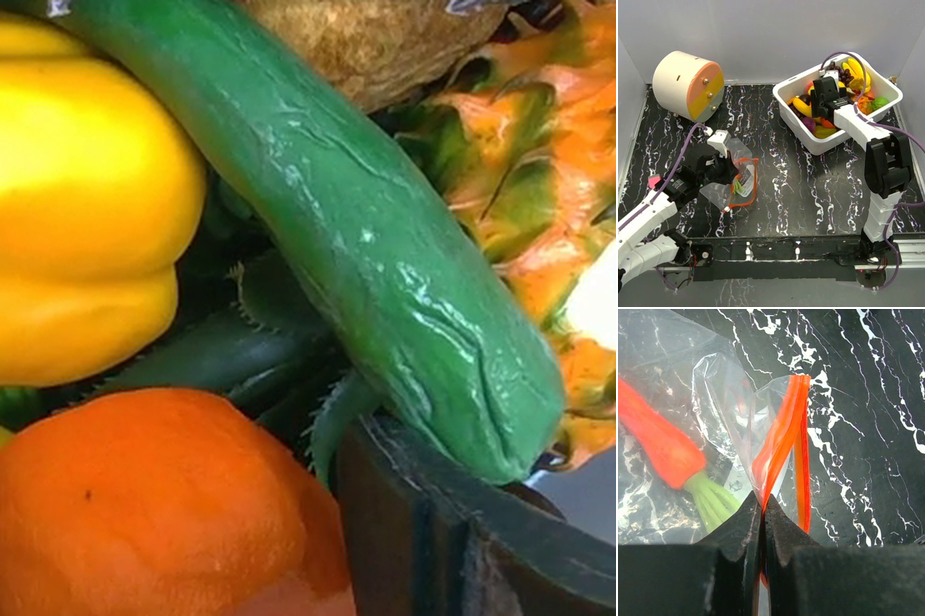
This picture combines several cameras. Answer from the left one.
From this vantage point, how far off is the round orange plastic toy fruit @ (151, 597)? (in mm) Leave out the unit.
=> 111
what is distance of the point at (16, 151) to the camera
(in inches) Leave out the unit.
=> 5.2
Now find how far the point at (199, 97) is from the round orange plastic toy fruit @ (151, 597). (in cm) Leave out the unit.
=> 7.9
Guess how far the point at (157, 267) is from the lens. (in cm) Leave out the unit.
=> 16.0
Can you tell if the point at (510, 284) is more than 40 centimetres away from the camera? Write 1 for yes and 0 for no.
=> 0
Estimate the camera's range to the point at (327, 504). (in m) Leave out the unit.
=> 0.141
